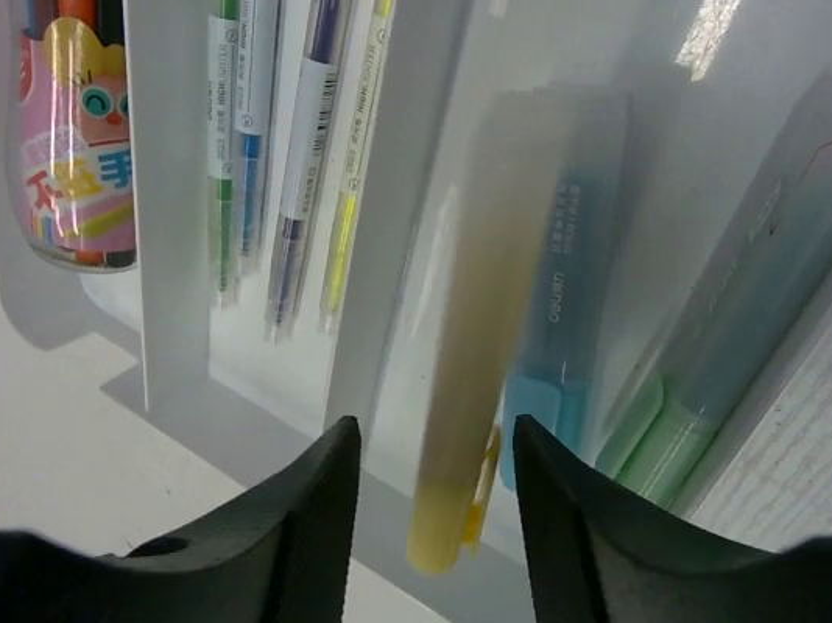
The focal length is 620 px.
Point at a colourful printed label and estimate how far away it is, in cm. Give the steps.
Location: (77, 164)
Edges: (72, 19), (79, 249)
Size in the image = sqrt((79 - 72)^2 + (249 - 19)^2) = 230 px
Physical size: about 6.8 cm
Distance = focal length * physical size / size in the image = 620 * 6.8 / 230 = 18.3 cm
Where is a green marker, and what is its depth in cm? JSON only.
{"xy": [222, 55], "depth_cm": 18.6}
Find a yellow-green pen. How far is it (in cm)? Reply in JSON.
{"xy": [354, 161], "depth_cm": 18.2}
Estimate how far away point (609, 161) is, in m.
0.148
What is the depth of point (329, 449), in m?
0.120
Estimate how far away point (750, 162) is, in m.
0.135
